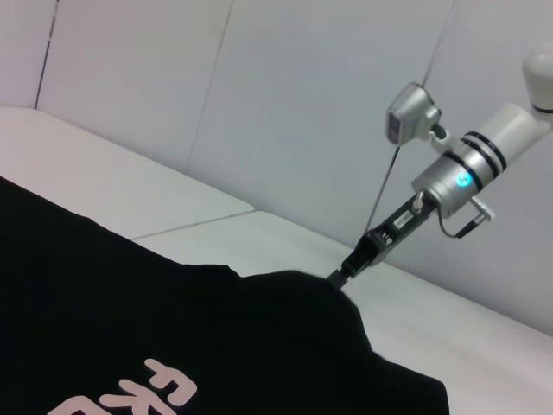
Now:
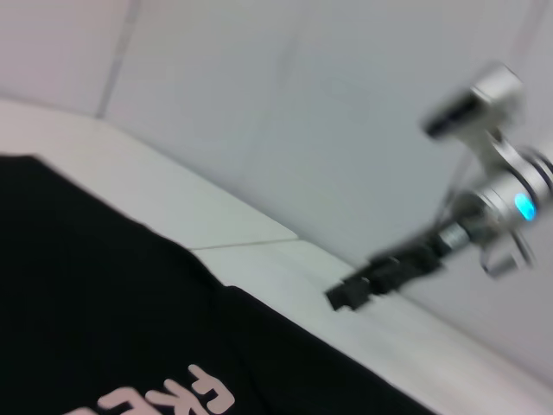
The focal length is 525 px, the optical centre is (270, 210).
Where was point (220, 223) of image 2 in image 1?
[174, 205]
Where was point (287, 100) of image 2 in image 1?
[228, 69]
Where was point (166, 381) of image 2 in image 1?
[121, 381]
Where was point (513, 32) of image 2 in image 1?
out of view
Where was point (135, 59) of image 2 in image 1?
[63, 42]
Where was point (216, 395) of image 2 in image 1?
[176, 386]
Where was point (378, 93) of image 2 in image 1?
[319, 52]
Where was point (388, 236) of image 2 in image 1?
[345, 197]
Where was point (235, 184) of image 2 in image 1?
[186, 162]
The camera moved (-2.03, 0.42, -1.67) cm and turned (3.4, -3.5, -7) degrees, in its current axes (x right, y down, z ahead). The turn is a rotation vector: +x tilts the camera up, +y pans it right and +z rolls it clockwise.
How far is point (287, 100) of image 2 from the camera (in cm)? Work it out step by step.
Same point in image 1: (228, 69)
Lens distortion: small
Corrected for the turn = (228, 69) rotated by (-3.4, 3.5, 7) degrees = (276, 100)
Shift in x = 276 − 287 = -11 px
Pixels from centre = 276 − 270 = 6 px
Depth = (focal length × move right − pixels from centre × move ahead) ÷ shift = (525 × (-2.03) − 6 × (-1.67)) ÷ (-11) = (-1065.75 − (-10.02)) ÷ (-11) = -1055.73 ÷ (-11) = 96.0 cm
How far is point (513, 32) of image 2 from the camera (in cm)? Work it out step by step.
Same point in image 1: out of view, so can't triangulate
Depth by eye ≈ 78.0 cm
